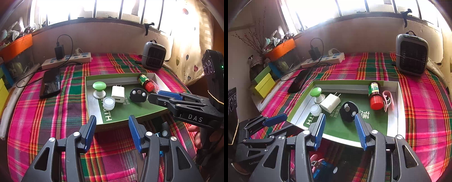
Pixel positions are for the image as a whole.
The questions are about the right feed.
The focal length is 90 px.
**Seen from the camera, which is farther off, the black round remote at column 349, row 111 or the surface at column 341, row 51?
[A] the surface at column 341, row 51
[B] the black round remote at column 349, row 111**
A

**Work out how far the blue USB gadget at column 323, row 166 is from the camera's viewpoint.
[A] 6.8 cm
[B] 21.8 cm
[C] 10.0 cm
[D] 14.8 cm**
C

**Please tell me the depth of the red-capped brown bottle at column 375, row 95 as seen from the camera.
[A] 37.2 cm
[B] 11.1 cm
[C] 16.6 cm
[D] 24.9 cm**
C

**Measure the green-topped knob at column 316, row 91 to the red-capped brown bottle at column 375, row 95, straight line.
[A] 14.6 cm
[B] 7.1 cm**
A

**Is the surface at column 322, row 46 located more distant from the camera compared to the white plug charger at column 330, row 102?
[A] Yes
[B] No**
A

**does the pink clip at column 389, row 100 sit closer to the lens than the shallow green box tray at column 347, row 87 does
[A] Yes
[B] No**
A

